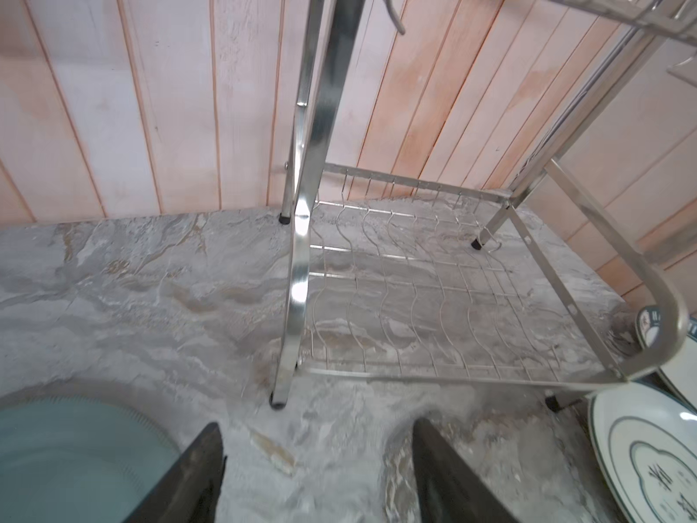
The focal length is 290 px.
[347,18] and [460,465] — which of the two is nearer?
[460,465]

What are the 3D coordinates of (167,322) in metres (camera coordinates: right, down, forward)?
(-0.179, 0.057, 0.269)

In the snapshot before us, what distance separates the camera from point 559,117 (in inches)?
23.95

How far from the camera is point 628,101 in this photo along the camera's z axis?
0.554 metres

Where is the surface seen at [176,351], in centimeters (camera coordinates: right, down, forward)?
(-16.2, 7.9, 25.6)

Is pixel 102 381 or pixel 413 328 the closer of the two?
pixel 102 381

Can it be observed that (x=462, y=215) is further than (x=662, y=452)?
Yes

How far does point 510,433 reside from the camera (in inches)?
12.48

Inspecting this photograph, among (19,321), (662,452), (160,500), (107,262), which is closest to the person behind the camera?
(160,500)

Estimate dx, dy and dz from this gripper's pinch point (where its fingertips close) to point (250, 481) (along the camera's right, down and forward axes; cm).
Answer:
(-6.5, 10.7, 12.5)

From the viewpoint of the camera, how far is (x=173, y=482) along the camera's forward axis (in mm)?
64

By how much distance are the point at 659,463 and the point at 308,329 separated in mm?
398

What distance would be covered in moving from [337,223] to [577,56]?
1.506 feet

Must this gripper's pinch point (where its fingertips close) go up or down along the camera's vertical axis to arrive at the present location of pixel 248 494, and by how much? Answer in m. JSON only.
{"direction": "down", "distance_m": 0.113}

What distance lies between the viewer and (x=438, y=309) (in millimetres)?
395

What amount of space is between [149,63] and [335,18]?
0.251 metres

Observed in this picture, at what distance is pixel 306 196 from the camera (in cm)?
18.1

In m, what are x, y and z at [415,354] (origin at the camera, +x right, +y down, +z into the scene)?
(0.074, 0.099, 0.340)

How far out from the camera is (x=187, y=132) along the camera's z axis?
325 millimetres

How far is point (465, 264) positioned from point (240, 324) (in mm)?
343

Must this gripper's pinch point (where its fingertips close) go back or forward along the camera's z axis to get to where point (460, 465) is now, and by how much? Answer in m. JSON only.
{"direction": "back", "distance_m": 0.017}

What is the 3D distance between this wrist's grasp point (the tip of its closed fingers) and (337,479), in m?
0.187

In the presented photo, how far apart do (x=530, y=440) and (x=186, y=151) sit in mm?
484

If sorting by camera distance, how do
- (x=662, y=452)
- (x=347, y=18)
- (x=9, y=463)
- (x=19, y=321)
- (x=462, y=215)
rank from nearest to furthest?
(x=347, y=18) → (x=9, y=463) → (x=19, y=321) → (x=662, y=452) → (x=462, y=215)

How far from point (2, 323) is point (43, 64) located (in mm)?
217

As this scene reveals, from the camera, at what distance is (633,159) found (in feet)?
1.835

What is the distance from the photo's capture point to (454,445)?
0.290 metres
